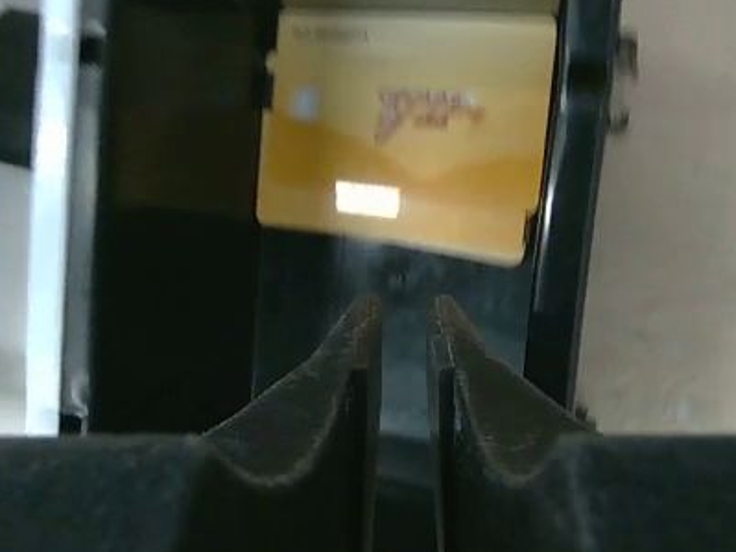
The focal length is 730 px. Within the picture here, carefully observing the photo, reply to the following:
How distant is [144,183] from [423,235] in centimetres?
8.1

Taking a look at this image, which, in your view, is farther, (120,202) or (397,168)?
(397,168)

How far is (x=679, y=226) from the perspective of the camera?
0.656 feet

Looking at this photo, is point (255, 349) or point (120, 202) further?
point (255, 349)

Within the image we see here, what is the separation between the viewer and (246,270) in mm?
233

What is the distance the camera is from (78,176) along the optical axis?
172mm

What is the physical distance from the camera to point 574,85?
13.0 centimetres

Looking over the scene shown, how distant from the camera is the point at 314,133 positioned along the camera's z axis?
0.22 metres

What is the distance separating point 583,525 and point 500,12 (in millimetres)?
181

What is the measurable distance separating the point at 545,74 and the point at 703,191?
0.06 metres

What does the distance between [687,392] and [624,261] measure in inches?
1.63

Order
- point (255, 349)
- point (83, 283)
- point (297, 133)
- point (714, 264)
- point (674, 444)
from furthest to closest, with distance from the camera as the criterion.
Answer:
point (255, 349) > point (297, 133) > point (714, 264) > point (83, 283) > point (674, 444)

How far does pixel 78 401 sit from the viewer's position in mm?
181

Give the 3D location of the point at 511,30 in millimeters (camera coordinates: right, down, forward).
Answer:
(40, -69, 197)

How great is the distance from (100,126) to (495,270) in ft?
0.37

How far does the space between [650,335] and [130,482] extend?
19.5 centimetres

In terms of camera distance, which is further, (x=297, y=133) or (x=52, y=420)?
(x=297, y=133)

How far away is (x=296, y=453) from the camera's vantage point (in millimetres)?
74

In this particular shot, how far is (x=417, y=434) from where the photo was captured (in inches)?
9.07

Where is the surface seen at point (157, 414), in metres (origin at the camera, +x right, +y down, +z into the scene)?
(-0.059, 0.038, 0.208)

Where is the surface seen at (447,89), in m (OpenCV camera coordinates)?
(0.023, -0.054, 0.206)

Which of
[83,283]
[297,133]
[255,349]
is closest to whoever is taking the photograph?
[83,283]

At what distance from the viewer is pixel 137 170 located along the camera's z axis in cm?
18.2
